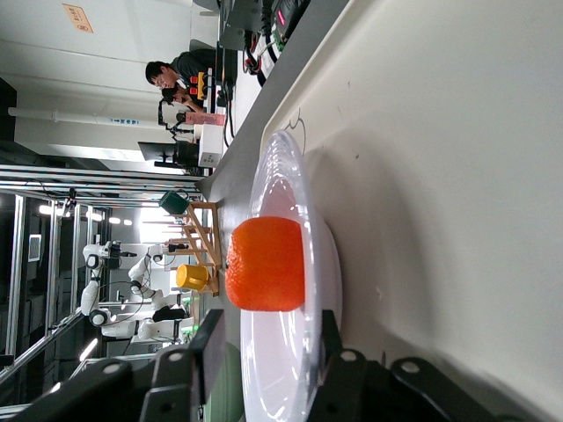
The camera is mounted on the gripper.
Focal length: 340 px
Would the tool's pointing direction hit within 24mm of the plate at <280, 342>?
No
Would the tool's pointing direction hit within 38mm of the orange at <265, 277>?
Yes
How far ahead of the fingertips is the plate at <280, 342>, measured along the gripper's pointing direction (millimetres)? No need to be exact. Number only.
101
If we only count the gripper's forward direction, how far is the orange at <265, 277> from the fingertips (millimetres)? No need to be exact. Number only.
44
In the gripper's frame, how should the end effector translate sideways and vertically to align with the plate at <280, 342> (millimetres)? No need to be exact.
9 right, 56 down
